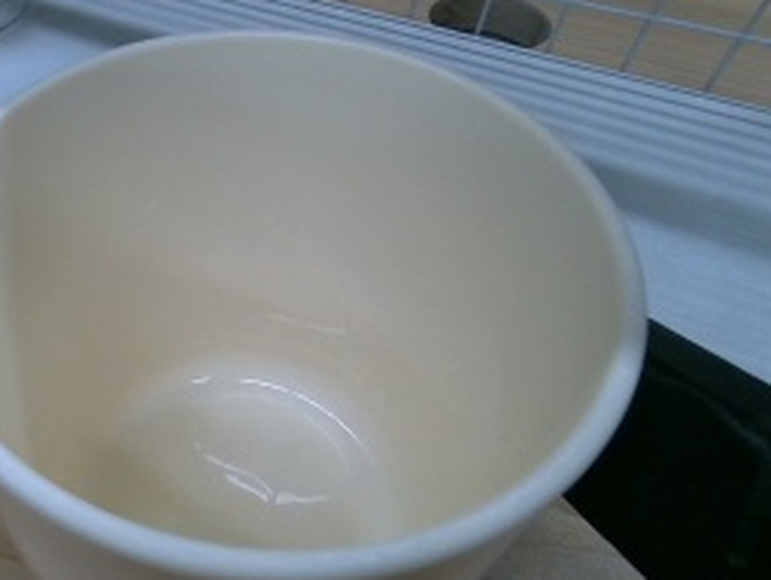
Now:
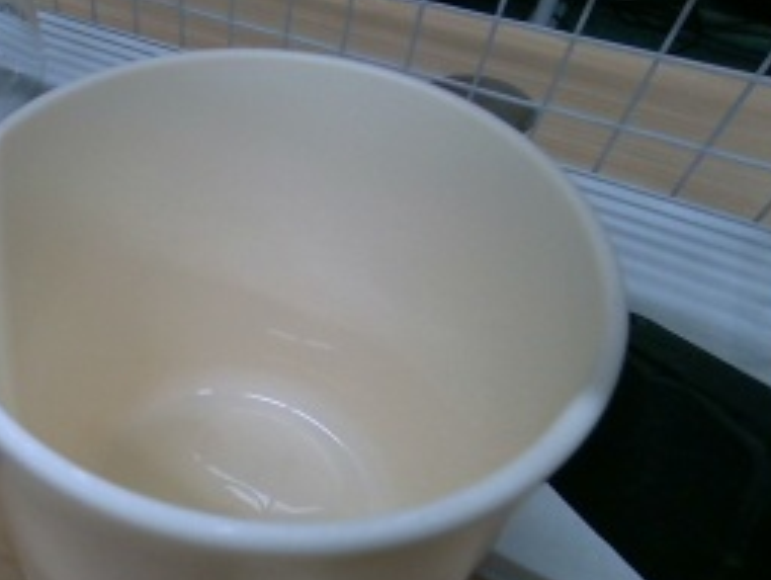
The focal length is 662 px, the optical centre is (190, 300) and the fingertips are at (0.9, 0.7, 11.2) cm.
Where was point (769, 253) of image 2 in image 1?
out of view
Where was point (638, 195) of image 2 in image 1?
[670, 92]
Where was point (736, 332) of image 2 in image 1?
out of view
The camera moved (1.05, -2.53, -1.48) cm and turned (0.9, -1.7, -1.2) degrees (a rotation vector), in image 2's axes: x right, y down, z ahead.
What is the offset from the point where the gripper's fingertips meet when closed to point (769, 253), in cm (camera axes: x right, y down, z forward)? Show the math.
In image 1: out of view, so can't triangulate
Estimated depth ≈ 20.7 cm
Right of the camera ≈ 18.3 cm
Down from the camera ≈ -1.5 cm
From the fingertips = (right, down, depth) - fingertips = (18.3, -1.5, 20.7) - (0.9, 0.7, 11.2) = (17.4, -2.2, 9.5) cm
Would the fingertips close on that exact spot? no
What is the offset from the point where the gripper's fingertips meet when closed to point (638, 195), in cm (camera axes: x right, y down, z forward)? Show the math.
In image 1: (670, 92)
Lens distortion: small
With the camera's turn undone = (670, 92) rotated by (-0.9, 1.7, 1.2) degrees = (703, 109)
Shift in y = 109 - 195 = -86 px
Pixels from centre = 109 - 300 = -191 px
Depth = (focal length · move down - pixels from centre · move ahead) / shift = (662 · (-2.53) - (-191) · (-1.48)) / (-86) = (-1674.86 - 282.68) / (-86) = -1957.54 / (-86) = 22.8 cm
Right of the camera ≈ 15.7 cm
Down from the camera ≈ -3.6 cm
From the fingertips = (right, down, depth) - fingertips = (15.7, -3.6, 22.8) - (0.9, 0.7, 11.2) = (14.8, -4.3, 11.6) cm
Would the fingertips close on that exact spot? no
